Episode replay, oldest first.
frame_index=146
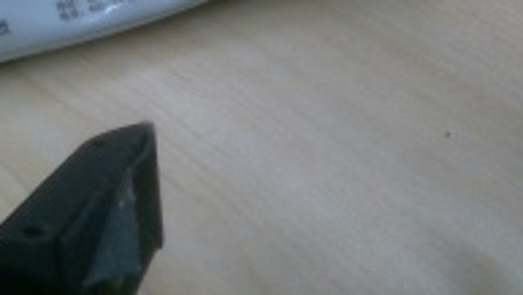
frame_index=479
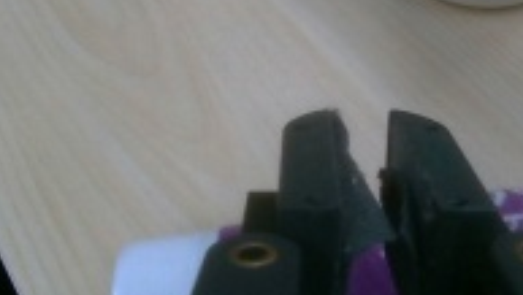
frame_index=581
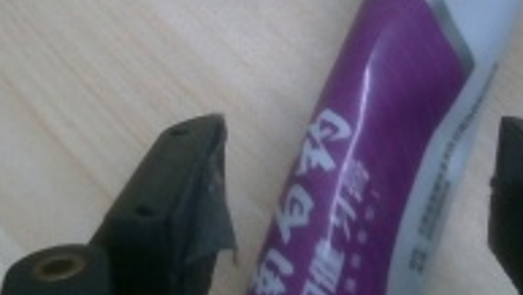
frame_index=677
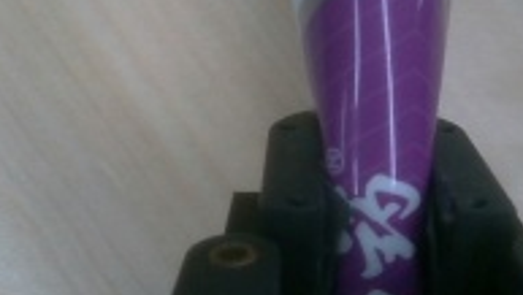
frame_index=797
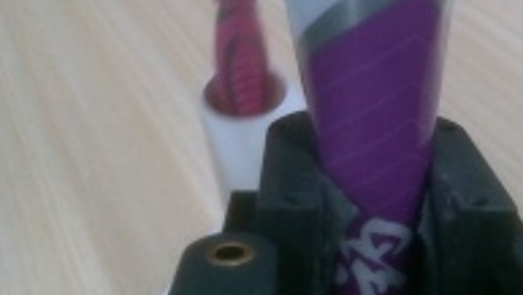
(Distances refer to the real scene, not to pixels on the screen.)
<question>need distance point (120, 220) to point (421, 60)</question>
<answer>My estimate is 7.3 in.</answer>
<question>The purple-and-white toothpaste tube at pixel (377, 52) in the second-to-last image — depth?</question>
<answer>Roughly 3.0 in from the viewpoint.</answer>
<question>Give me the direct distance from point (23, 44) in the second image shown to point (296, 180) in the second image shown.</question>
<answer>Estimated: 6.1 in.</answer>
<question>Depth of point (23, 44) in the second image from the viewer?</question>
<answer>Roughly 8.0 in.</answer>
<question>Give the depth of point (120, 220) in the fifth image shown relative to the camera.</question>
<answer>Its depth is about 9.5 in.</answer>
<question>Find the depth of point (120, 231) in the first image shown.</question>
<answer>The depth is 3.1 in.</answer>
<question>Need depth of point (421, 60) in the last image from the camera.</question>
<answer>Close to 3.1 in.</answer>
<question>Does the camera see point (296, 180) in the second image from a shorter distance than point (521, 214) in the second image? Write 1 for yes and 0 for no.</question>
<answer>1</answer>
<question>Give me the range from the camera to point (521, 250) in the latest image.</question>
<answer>2.7 in.</answer>
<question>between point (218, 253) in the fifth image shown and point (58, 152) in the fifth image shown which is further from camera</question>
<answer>My answer is point (58, 152) in the fifth image shown.</answer>
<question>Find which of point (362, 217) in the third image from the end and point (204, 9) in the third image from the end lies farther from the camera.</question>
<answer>The farther one is point (204, 9) in the third image from the end.</answer>
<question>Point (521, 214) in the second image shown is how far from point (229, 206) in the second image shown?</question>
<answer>I get 3.1 in.</answer>
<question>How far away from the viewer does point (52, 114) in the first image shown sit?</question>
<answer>I'd estimate 5.8 in.</answer>
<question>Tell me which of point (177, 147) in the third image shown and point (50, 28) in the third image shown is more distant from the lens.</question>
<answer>Point (50, 28) in the third image shown is the farther one.</answer>
